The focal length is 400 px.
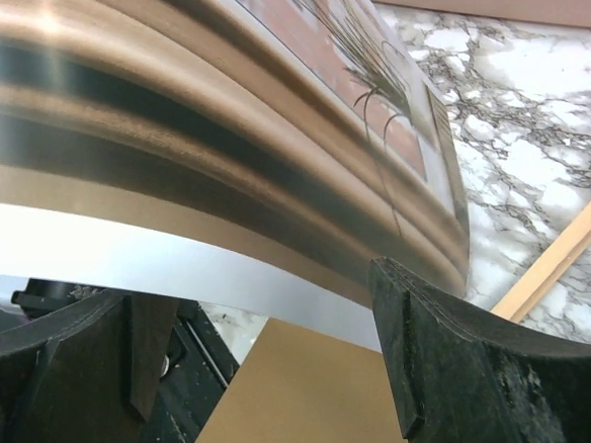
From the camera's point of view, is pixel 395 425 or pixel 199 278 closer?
pixel 199 278

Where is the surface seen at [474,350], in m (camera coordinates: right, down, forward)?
(0.031, 0.022, 0.068)

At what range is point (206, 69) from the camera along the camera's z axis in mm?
138

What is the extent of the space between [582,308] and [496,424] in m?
0.341

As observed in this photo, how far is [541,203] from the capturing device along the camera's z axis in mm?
378

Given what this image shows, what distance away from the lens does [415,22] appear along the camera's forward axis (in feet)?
1.761

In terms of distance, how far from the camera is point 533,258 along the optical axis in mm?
362

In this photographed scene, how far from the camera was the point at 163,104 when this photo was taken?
0.122 meters

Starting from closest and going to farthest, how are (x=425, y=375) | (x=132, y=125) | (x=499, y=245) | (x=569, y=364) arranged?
(x=569, y=364)
(x=425, y=375)
(x=132, y=125)
(x=499, y=245)

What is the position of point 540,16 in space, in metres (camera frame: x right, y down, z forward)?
(0.281, -0.234, 0.450)

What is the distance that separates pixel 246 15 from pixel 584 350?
0.514 feet

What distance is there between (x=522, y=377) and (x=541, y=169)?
406 millimetres

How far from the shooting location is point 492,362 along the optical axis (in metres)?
0.062

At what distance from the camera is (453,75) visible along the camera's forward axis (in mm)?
477

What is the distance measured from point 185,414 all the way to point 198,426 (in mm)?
21

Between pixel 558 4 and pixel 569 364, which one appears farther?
pixel 558 4

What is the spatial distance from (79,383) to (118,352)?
1.8 centimetres

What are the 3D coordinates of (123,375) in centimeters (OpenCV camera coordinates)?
(-4.4, 3.9, 10.0)

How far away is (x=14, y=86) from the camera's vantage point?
0.331 ft

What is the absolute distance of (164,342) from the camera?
13.2 centimetres

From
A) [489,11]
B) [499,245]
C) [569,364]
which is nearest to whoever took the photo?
[569,364]

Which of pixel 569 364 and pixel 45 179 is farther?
pixel 45 179

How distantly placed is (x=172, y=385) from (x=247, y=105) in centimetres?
38.6
